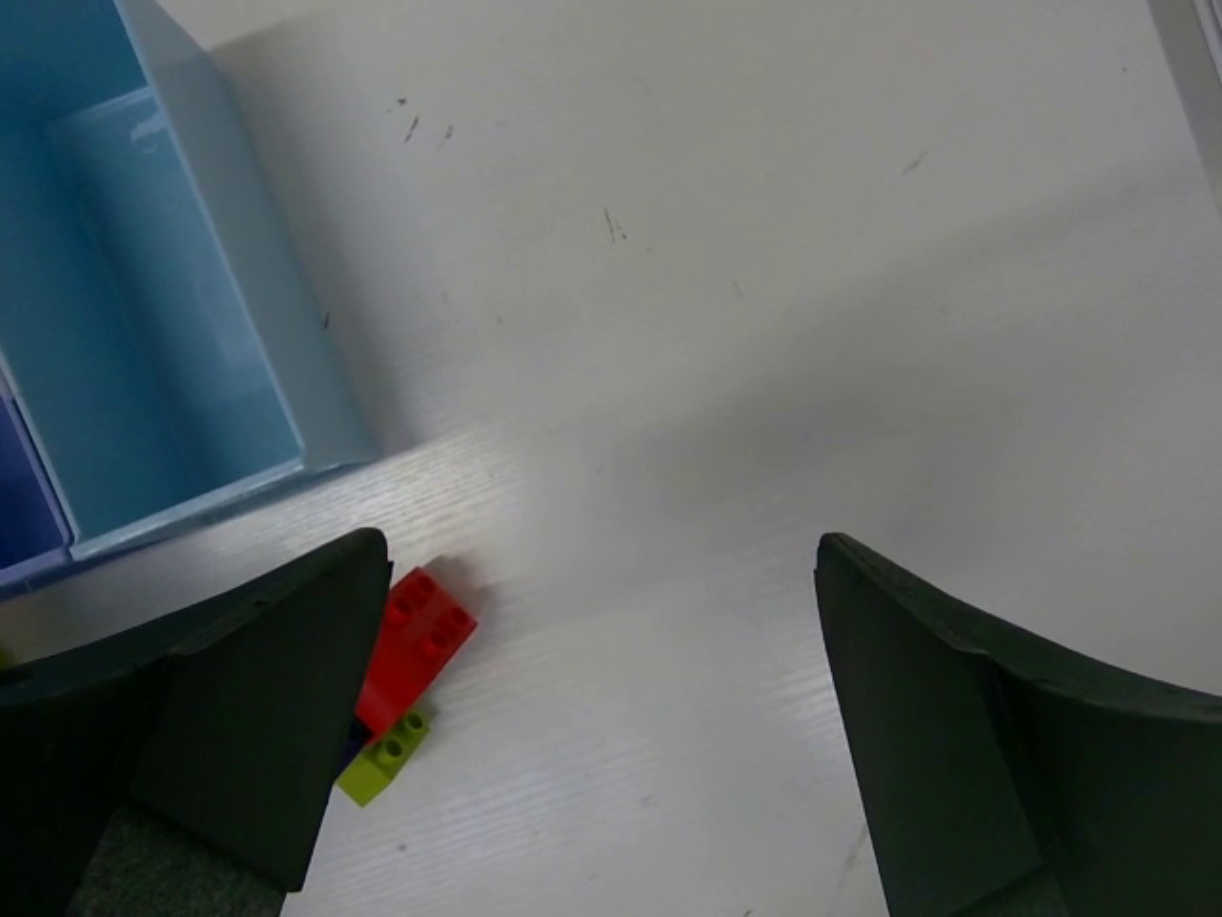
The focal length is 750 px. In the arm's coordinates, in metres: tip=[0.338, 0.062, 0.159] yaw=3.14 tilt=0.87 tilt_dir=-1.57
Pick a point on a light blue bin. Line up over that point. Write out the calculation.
Light blue bin: at (172, 367)
Going straight down, the gripper lands at: (617, 501)
Gap right in the image ~ -0.169 m
Gap up in the image ~ 0.052 m
Image right, in the arm's axes = (cos(yaw), sin(yaw)) = (cos(3.14), sin(3.14)) = (-1.000, 0.002)
Image up, in the arm's axes = (-sin(yaw), cos(yaw)) = (-0.002, -1.000)
Move = gap right * image right + gap up * image up = -0.169 * (-1.000, 0.002) + 0.052 * (-0.002, -1.000) = (0.169, -0.052) m
New position = tip + move = (0.338, 0.062) + (0.169, -0.052) = (0.507, 0.010) m
Length of the move = sqrt(0.169**2 + (-0.052)**2) = 0.177 m
Lined up before the move (within 0.02 m)? 0.177 >= 0.02, so no
